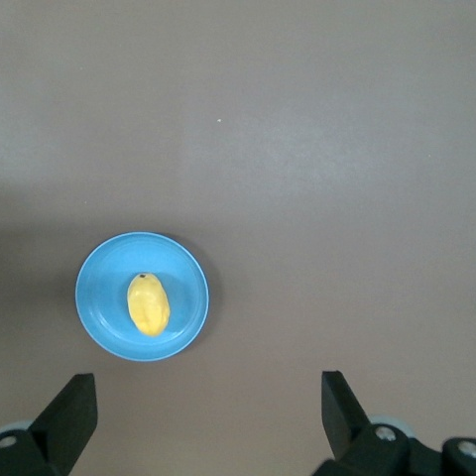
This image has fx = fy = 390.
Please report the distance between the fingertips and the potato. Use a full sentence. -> Distance from the claw tips to the potato is estimated at 38cm.
